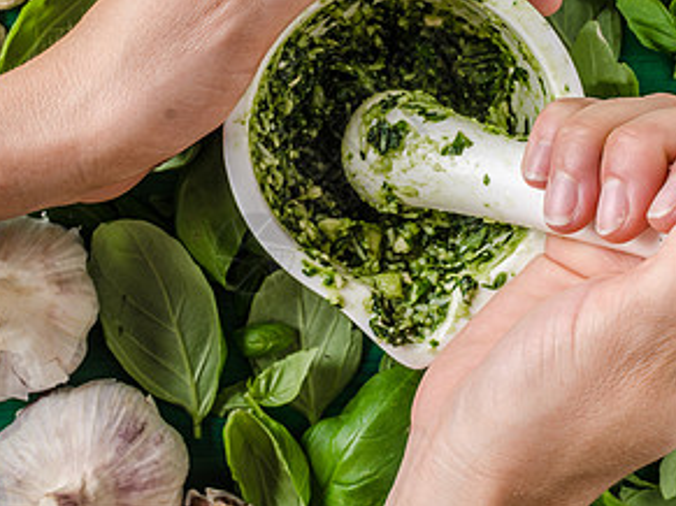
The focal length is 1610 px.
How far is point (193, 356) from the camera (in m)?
0.476
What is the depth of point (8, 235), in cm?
46.6
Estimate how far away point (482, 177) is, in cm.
42.3
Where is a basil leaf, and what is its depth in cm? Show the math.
Location: (159, 314)
Opposite edges: (114, 221), (205, 414)
Size in the image = √((205 - 114)² + (414 - 221)²) = 213 px
Physical size ≈ 6.3 cm
Depth = focal length × physical size / size in the image = 1610 × 6.3 / 213 = 47.6 cm
